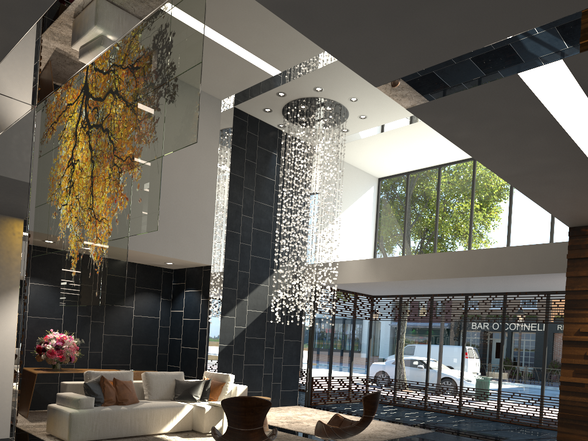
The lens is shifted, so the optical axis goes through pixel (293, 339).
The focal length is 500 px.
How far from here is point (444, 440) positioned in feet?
26.4

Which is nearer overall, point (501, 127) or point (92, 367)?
point (501, 127)

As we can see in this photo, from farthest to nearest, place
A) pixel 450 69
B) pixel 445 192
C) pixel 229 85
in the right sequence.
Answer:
pixel 445 192, pixel 229 85, pixel 450 69

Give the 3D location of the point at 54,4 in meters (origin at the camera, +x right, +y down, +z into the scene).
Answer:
(-1.01, -1.41, 2.09)

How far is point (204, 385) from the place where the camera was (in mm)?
7780

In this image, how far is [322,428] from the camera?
594cm

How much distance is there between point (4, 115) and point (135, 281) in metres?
6.85

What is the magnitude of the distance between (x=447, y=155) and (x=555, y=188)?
812cm

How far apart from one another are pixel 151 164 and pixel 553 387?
359 inches

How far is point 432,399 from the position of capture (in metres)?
11.8

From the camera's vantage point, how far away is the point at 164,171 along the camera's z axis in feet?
28.2

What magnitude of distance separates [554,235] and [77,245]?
9.21 meters

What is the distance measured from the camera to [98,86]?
182 inches

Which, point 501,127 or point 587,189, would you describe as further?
point 587,189

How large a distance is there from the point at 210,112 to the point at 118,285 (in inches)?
249

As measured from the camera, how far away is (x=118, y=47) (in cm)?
438

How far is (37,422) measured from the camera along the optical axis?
7.40m

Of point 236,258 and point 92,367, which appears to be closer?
point 92,367

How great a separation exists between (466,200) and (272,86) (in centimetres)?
528

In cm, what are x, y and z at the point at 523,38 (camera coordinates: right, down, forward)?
(98, -129, 212)

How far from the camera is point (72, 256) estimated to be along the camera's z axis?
191 inches

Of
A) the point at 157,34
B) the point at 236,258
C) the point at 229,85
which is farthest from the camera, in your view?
the point at 236,258

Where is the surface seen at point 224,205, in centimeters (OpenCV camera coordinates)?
(-134, -259, 954)
